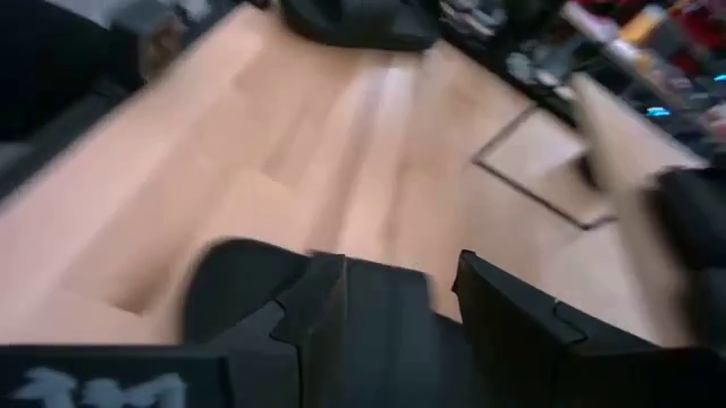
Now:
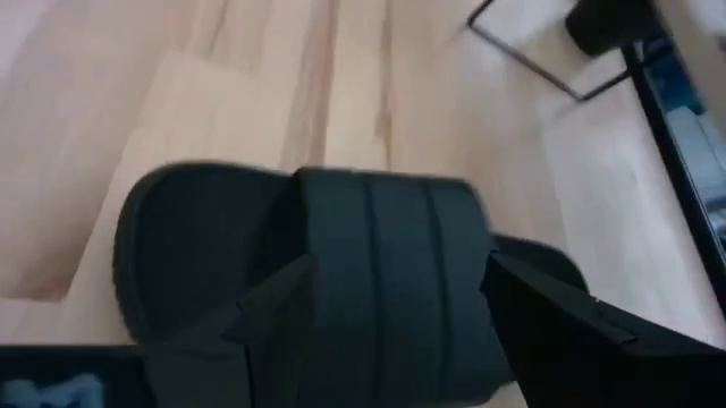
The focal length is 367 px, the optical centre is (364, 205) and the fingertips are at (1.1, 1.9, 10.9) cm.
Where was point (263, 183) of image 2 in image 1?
[285, 259]
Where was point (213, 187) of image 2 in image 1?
[250, 256]
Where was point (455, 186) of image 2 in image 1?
[415, 275]
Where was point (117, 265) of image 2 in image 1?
[182, 298]
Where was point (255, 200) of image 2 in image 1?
[280, 266]
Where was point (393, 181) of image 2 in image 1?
[367, 267]
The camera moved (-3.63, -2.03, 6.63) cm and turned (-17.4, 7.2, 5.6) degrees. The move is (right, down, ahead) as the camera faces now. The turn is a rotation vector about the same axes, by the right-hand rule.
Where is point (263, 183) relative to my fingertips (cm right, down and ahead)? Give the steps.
Same point in image 1: (285, 259)
Lens distortion: small
Without the rotation = (285, 259) rotated by (17.4, -7.2, -5.6) degrees = (235, 157)
Shift in x = 235 - 263 = -28 px
Pixels from centre = 235 - 364 = -129 px
Depth = (focal length × move right - pixels from centre × move ahead) / shift = (367 × (-3.63) - (-129) × 6.63) / (-28) = (-1332.21 - (-855.27)) / (-28) = -476.94 / (-28) = 17.0 cm
Right of the camera = (x - centre x) × depth / focal length = (263 - 364) × 17.0 / 367 = -4.7 cm
Down from the camera = (y - centre y) × depth / focal length = (183 - 205) × 17.0 / 367 = -1.0 cm
From the fingertips = (right, down, depth) - fingertips = (-4.7, -1.0, 17.0) - (1.1, 1.9, 10.9) = (-5.8, -2.9, 6.1) cm
Between the fingers? no
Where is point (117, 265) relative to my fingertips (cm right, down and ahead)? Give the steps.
Same point in image 1: (182, 298)
Lens distortion: small
Without the rotation = (182, 298) rotated by (17.4, -7.2, -5.6) degrees = (134, 207)
Shift in y = 207 - 265 = -58 px
Pixels from centre = 207 - 205 = 2 px
Depth = (focal length × move down - pixels from centre × move ahead) / shift = (367 × (-2.03) - 2 × 6.63) / (-58) = (-745.01 - 13.26) / (-58) = -758.27 / (-58) = 13.1 cm
Right of the camera = (x - centre x) × depth / focal length = (117 - 364) × 13.1 / 367 = -8.8 cm
Down from the camera = (y - centre y) × depth / focal length = (265 - 205) × 13.1 / 367 = 2.1 cm
From the fingertips = (right, down, depth) - fingertips = (-8.8, 2.1, 13.1) - (1.1, 1.9, 10.9) = (-9.9, 0.2, 2.2) cm
Between the fingers? no
